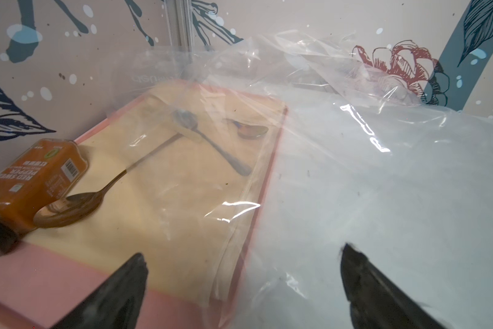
forward reach from the jaw tips to the pink tray at column 32, row 278 ... 0.041 m
forward reach from the jaw tips to the orange spice bottle at column 29, row 180 ... 0.098 m
in-plane offset from the gripper's centerline to the pink tray at column 32, row 278 ... left by 0.173 m, down by 0.080 m
the orange spice bottle at column 29, row 180 L-R distance from jaws ... left by 0.206 m
